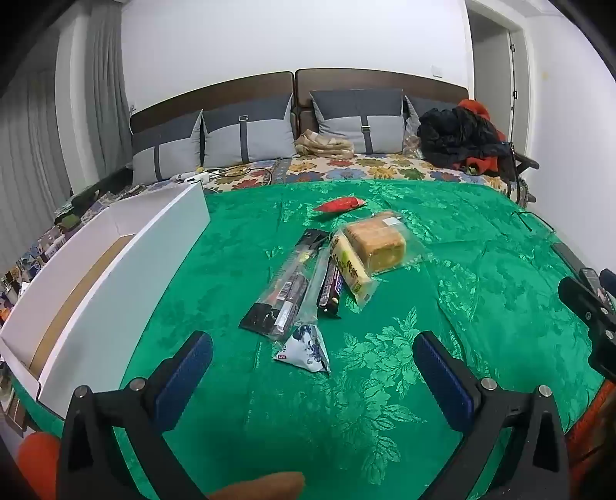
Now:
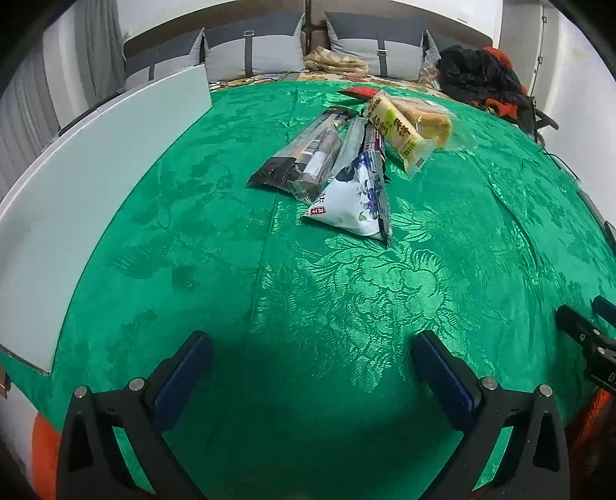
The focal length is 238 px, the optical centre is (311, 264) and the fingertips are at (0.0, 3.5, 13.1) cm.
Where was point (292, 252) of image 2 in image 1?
[268, 383]
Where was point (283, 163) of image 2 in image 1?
[263, 310]
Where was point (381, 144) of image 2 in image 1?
[337, 284]
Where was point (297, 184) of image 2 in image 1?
[270, 335]
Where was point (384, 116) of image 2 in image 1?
[341, 257]
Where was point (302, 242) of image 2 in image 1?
[274, 376]
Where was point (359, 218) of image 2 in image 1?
[307, 363]
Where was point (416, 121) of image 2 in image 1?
[368, 256]
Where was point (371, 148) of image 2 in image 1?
[326, 293]
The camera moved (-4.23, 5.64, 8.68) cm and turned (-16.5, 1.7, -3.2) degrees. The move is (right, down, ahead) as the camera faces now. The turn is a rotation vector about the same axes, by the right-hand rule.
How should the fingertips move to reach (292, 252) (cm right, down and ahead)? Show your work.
In image 1: (268, 383)
Lens distortion: too large to triangulate
Estimated depth ≈ 14.6 cm
Right of the camera = (x - centre x) × depth / focal length = (292 - 311) × 14.6 / 238 = -1.2 cm
Down from the camera = (y - centre y) × depth / focal length = (252 - 264) × 14.6 / 238 = -0.7 cm
From the fingertips = (right, down, depth) - fingertips = (-1.2, -0.7, 14.6) - (0.0, 3.5, 13.1) = (-1.2, -4.2, 1.5) cm
If I closed now, would that point be between the fingertips? no
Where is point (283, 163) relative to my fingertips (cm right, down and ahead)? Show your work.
In image 1: (263, 310)
Lens distortion: too large to triangulate
Estimated depth ≈ 18.6 cm
Right of the camera ≈ -2.3 cm
Down from the camera ≈ -8.4 cm
From the fingertips = (right, down, depth) - fingertips = (-2.3, -8.4, 18.6) - (0.0, 3.5, 13.1) = (-2.3, -11.9, 5.5) cm
If I closed now, would that point be between the fingertips? no
